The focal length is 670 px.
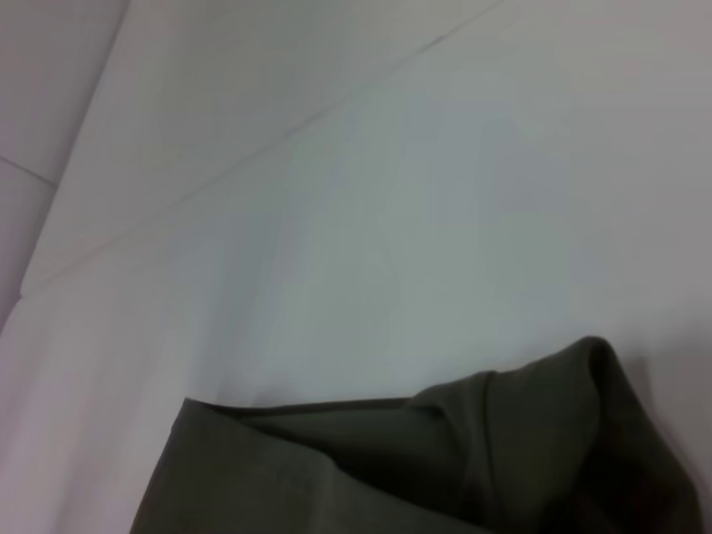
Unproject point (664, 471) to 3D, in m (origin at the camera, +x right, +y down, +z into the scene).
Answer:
(0.092, 0.062, 0.209)

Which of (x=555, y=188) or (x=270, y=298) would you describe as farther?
(x=270, y=298)

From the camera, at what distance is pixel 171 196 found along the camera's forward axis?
638 mm

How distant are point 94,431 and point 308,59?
1.120ft

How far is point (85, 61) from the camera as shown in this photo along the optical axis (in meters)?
1.057

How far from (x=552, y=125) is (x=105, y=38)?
966 mm

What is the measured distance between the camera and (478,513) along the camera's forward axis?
232mm

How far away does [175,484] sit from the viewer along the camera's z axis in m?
0.329

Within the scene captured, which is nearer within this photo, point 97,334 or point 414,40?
point 414,40

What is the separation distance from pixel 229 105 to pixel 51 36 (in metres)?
0.564

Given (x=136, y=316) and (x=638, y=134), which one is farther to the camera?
(x=136, y=316)

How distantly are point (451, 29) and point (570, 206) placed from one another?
177 mm

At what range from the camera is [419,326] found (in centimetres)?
32.1

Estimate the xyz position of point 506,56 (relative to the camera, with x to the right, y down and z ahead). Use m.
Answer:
(0.077, -0.114, 0.363)

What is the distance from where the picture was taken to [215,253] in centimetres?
51.8

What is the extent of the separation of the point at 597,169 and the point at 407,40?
205 mm

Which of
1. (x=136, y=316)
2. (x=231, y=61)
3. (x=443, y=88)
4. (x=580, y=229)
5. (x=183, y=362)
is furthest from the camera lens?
(x=231, y=61)

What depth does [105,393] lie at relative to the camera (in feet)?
1.813

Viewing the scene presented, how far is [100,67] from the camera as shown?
42.13 inches

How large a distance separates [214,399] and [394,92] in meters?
0.226

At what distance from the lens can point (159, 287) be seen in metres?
0.566

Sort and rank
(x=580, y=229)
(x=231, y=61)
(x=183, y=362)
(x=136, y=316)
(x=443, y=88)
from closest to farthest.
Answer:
1. (x=580, y=229)
2. (x=443, y=88)
3. (x=183, y=362)
4. (x=136, y=316)
5. (x=231, y=61)

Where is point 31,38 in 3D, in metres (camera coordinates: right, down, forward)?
(-0.489, -0.343, 1.005)
